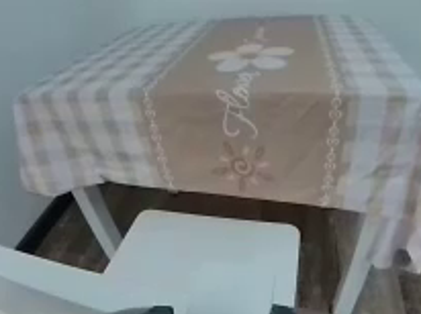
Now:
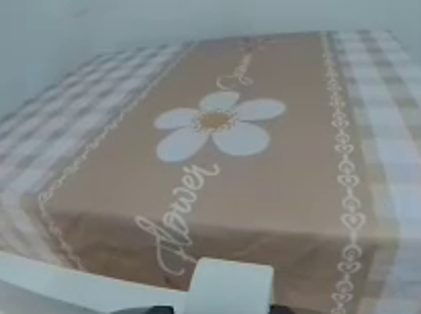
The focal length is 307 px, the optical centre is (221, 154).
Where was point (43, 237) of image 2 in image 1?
[138, 124]
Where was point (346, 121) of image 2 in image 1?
[332, 56]
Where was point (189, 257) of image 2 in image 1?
[245, 118]
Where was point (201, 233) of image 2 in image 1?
[256, 97]
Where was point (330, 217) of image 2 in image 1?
[324, 87]
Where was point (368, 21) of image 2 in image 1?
[350, 10]
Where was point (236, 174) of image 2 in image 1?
[270, 75]
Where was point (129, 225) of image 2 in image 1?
[211, 97]
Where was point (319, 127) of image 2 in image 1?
[316, 58]
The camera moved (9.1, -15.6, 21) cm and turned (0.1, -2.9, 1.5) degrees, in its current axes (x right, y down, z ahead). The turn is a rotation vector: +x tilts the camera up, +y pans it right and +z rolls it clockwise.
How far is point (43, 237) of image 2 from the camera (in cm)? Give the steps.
Same point in image 1: (138, 124)
Lens distortion: too large to triangulate
Depth ≈ 34.6 cm
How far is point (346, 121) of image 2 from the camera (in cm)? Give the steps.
Same point in image 1: (332, 56)
Lens distortion: too large to triangulate
Depth ≈ 34.2 cm
